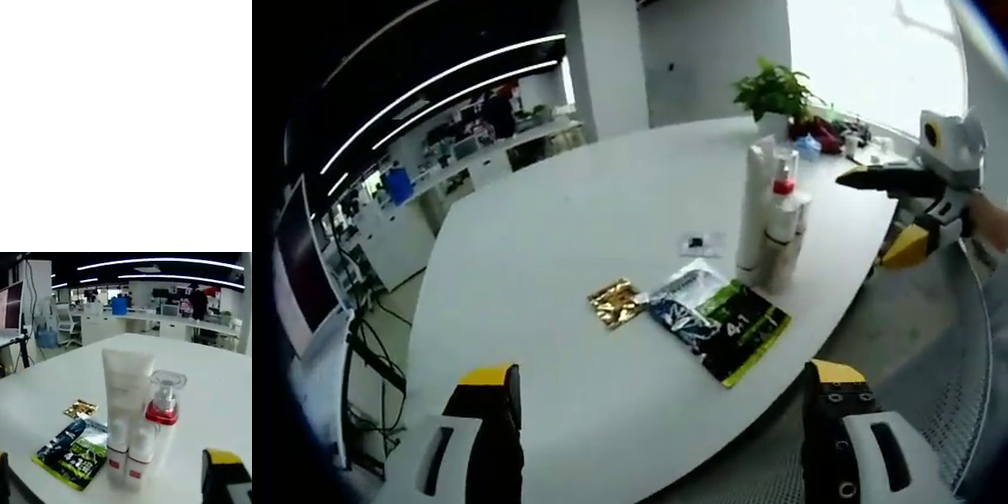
Q: What's the camera depth reading for the small gold packet seen at (80, 408) in m? Return JSON.
A: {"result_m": 0.39}
Q: Estimate the camera's range to the tall white tube seen at (126, 396). I need it in m. Return JSON.
A: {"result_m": 0.19}
Q: What is the distance between the camera and point (221, 318) in m? Return JSON.
A: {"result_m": 3.10}
Q: Is point (125, 315) at less than 6 meters from the camera? Return JSON.
A: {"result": true}
Q: what depth is point (72, 410) at
I need it in m. Return JSON.
A: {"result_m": 0.38}
Q: How far does point (61, 327) lie from the point of view of this shot in m? Return JSON.
A: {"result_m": 3.33}
Q: How far would I have to move to get from the tall white tube seen at (126, 396) to the small gold packet seen at (80, 408) in a straight line in m? Return JSON.
A: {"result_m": 0.23}
Q: If I'm looking through this camera, how far away is point (149, 316) in m? Return JSON.
A: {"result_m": 2.83}
